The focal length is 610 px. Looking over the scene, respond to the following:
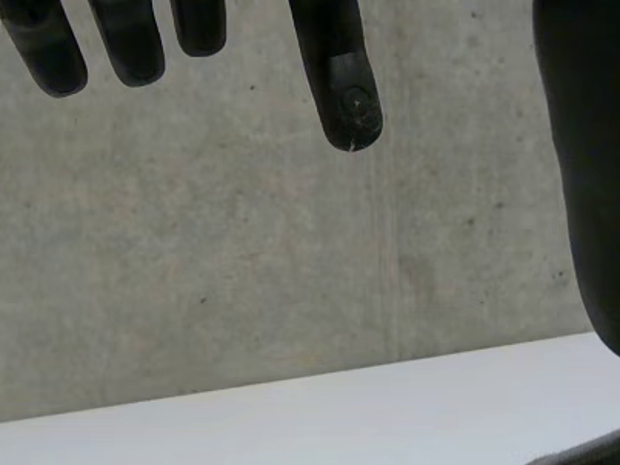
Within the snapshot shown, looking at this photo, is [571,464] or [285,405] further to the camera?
[285,405]

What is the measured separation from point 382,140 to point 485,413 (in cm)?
29.8

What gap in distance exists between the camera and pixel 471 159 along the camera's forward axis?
2.233 feet

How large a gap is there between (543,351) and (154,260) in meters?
0.448

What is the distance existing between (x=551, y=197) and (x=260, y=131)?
0.349m

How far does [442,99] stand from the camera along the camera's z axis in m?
0.664

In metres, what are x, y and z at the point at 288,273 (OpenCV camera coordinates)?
(-0.023, 0.044, 0.658)

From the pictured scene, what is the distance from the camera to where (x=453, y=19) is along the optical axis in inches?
25.76

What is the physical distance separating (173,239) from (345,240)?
18.5cm

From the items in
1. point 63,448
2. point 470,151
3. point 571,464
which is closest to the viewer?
point 571,464

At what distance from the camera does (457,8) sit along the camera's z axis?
65.4cm

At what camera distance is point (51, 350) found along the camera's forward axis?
0.621m

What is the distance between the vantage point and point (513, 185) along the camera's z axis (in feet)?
2.280

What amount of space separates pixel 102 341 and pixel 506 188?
1.565 feet

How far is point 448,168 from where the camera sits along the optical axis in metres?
0.677

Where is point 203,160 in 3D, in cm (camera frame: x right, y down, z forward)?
(-11.0, -7.4, 62.4)

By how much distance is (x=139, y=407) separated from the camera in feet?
2.071

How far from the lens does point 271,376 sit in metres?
0.669

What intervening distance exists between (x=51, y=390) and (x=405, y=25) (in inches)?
21.10

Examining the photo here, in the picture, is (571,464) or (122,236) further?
(122,236)

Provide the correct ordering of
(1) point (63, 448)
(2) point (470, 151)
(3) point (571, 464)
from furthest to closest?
(2) point (470, 151) → (1) point (63, 448) → (3) point (571, 464)

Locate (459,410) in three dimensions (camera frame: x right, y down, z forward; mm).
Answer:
(142, 170, 574)
